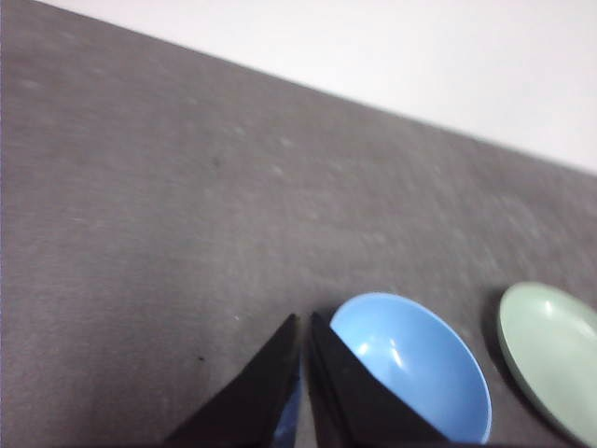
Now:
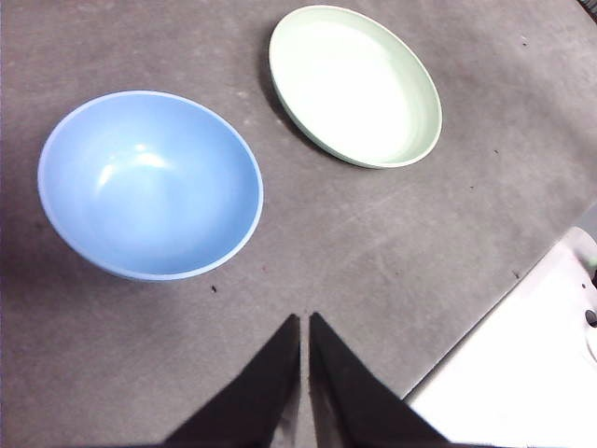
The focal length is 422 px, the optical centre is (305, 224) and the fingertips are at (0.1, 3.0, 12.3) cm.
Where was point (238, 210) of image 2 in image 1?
[462, 421]
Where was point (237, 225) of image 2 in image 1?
[463, 429]
